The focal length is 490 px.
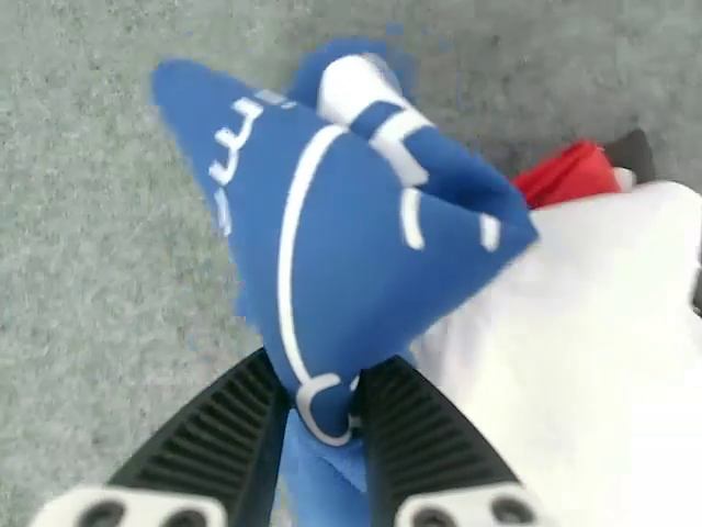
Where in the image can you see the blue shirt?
[329, 253]

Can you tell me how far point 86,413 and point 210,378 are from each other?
0.08 metres

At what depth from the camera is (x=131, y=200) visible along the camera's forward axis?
0.28 metres

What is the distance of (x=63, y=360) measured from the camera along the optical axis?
28.6 cm

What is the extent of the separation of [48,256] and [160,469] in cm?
25.8

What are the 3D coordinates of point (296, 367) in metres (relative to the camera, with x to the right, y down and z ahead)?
(-0.014, 0.023, 0.109)

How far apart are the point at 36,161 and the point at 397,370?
0.28 m

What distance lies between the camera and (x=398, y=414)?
0.333 ft

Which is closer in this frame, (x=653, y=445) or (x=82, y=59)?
(x=653, y=445)

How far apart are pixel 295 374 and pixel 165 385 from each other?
7.87 inches

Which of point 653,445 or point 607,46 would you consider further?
point 607,46

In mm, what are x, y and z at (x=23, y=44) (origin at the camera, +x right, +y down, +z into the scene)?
(-200, -130, 291)

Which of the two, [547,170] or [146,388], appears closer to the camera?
[547,170]

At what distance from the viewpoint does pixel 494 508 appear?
0.07m

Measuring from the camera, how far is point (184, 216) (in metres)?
0.28

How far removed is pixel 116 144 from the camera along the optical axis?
28.4cm

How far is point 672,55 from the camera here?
10.01 inches

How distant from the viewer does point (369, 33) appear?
270 millimetres
